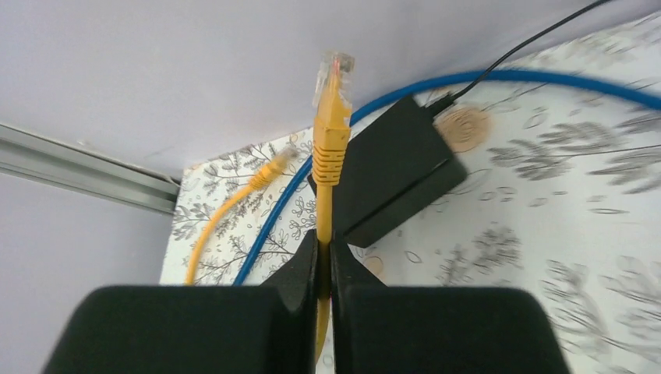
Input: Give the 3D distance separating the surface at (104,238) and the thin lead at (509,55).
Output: about 36.9 centimetres
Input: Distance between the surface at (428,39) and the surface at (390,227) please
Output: about 9.7 centimetres
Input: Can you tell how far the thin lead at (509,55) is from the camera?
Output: about 16.8 centimetres
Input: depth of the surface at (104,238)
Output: about 32.5 centimetres
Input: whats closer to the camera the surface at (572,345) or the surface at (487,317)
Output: the surface at (487,317)
